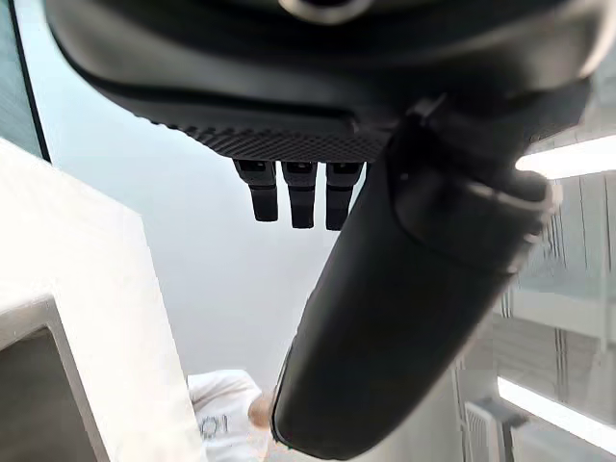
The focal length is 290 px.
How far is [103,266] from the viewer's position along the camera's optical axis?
46.8 cm

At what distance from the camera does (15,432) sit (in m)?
0.22

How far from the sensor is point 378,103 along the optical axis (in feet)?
0.16

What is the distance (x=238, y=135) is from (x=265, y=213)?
98 millimetres

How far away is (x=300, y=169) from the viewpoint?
0.411 feet

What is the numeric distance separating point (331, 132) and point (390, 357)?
52mm

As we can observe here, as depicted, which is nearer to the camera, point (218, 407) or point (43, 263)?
point (43, 263)

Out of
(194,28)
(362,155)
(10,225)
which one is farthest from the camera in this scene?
(10,225)

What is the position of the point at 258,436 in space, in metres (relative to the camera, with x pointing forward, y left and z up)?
(1.230, 0.270, -0.823)

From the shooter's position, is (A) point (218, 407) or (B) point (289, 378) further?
(A) point (218, 407)

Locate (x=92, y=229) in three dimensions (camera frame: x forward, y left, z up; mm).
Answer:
(459, 367, 25)

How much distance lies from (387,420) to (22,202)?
37.0 centimetres

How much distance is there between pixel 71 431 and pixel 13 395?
0.187 feet

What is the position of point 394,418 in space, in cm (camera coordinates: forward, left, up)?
(7.4, -1.9, -4.5)

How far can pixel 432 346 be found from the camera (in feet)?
0.20

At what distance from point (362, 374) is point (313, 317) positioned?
0.02 meters

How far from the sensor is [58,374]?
248 mm

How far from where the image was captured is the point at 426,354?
63 mm

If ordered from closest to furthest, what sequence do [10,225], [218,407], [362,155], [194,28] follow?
[194,28] → [362,155] → [10,225] → [218,407]

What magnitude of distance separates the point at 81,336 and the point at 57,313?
0.207 feet

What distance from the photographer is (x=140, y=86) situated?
0.156ft

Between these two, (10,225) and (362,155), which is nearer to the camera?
(362,155)

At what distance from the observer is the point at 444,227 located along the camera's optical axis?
1.98 inches
